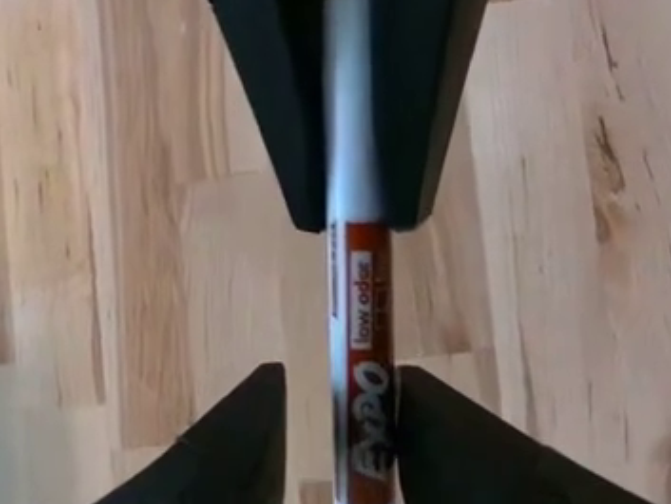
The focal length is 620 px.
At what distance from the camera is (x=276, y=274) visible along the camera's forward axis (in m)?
0.27

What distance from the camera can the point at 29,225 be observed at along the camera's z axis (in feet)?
0.96

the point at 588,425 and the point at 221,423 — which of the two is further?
the point at 588,425

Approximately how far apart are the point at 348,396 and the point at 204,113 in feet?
0.72

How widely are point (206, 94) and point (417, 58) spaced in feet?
0.73

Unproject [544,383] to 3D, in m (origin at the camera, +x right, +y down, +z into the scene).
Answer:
(0.084, 0.053, 0.252)

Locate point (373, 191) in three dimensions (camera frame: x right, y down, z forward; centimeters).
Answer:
(0.5, -0.8, 8.9)

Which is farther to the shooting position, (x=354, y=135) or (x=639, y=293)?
(x=639, y=293)

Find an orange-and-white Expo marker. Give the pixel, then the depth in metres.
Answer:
(360,354), 0.093 metres

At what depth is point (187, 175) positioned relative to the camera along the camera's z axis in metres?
0.28

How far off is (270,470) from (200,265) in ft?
0.69

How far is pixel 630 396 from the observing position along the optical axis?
0.809 feet

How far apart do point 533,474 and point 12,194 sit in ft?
0.97

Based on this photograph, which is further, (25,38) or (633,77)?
(25,38)

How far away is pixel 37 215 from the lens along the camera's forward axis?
0.959ft

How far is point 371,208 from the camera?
0.09 m

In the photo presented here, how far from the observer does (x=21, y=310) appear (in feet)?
0.95

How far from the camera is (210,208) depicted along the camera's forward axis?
0.28 m
